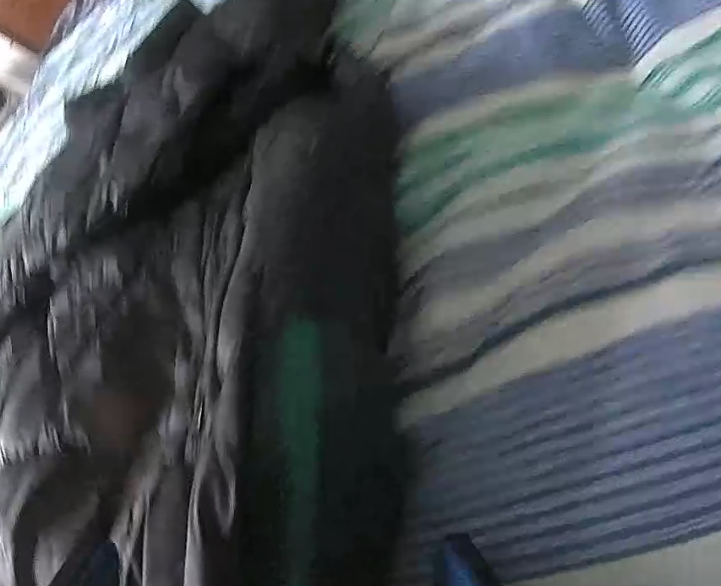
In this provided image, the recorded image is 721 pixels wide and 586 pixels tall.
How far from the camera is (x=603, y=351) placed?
12.8cm

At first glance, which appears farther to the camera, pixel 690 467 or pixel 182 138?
pixel 182 138

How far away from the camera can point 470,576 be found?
0.088 meters

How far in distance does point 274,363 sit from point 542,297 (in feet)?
0.269

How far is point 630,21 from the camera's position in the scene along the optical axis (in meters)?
0.199

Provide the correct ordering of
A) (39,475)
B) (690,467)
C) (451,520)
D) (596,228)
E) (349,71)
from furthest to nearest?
(349,71) → (39,475) → (596,228) → (451,520) → (690,467)

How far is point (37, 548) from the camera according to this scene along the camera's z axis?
167 millimetres

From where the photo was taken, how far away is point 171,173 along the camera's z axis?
0.271m

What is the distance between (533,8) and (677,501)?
0.795 feet

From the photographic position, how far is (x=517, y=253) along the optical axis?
166 mm

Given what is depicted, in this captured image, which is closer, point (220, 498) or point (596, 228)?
point (220, 498)

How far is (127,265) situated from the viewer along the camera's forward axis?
0.260 m

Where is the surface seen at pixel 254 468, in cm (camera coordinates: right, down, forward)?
(-2.3, 3.9, 11.1)

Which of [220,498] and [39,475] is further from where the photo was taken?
[39,475]

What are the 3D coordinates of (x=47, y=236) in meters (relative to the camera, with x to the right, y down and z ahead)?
(-0.210, -0.048, 0.311)

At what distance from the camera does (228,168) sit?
0.270 metres

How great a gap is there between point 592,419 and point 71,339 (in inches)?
10.02

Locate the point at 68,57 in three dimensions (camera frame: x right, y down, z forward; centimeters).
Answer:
(-70.9, -65.8, 111.2)

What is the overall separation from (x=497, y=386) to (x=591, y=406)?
29mm

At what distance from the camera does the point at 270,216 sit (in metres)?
0.155

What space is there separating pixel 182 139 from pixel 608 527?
0.275 meters

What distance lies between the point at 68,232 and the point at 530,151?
273mm

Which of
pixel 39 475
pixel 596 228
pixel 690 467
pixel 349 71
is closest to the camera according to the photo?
pixel 690 467
